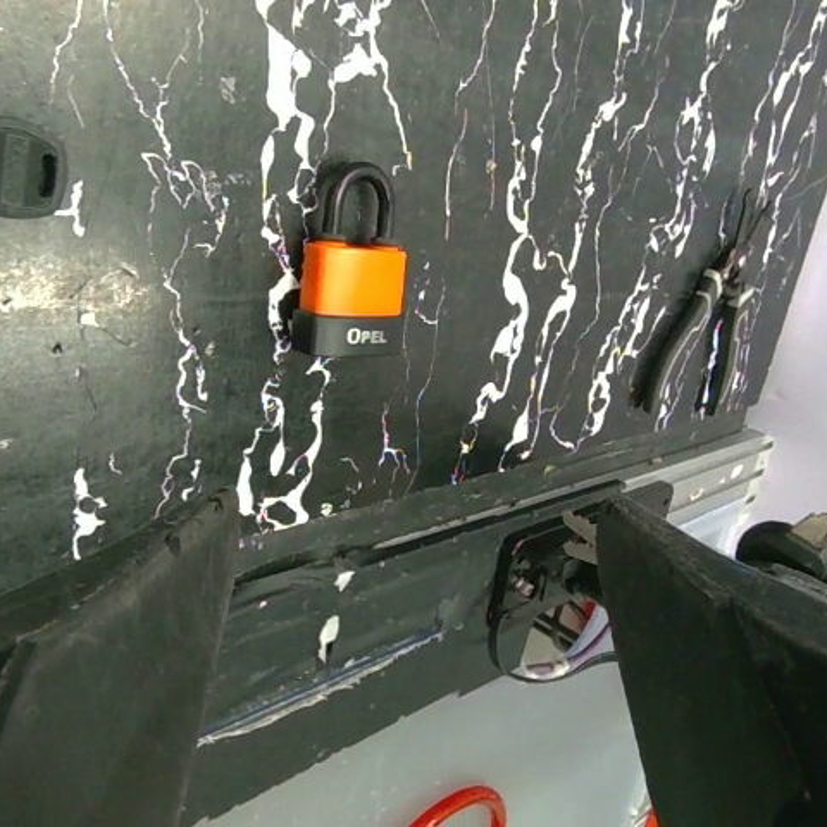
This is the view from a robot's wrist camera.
If we want the gripper farther from the padlock, do we nudge it right or left?
Right.
In the picture, would the padlock be moved right or left to get to the key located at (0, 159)?
Left.
Across the image, toward the key, which way does the black shackle need to go? Left or right?
Left.
Does the padlock need to move down or up in the image so that it reaches the black shackle?
Up.
